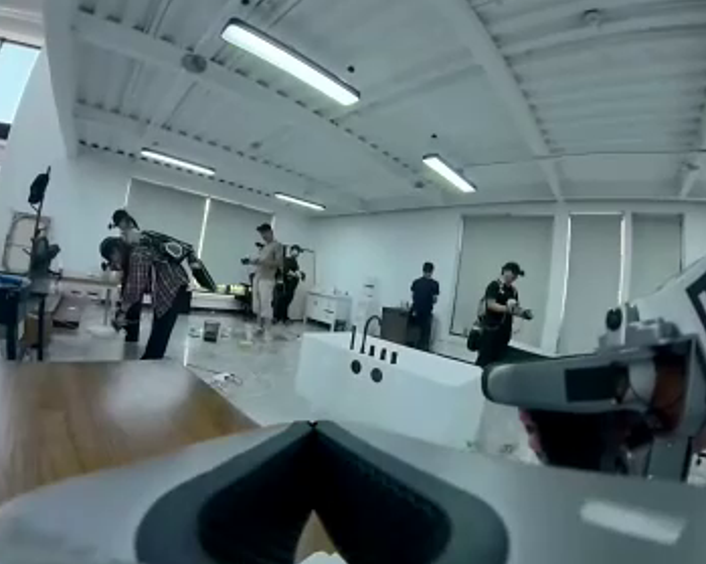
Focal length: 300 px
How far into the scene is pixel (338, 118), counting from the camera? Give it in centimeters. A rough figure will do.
That's 314 centimeters.
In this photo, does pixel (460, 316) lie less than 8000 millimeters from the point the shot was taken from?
yes
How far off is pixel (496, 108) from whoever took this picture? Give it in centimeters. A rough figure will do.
Pixel (496, 108) sits about 265 centimeters away.
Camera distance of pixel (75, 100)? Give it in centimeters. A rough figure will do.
I'd say 250 centimeters.
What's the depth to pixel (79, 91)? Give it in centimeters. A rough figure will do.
239 centimeters or so.
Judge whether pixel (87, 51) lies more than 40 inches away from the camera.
yes
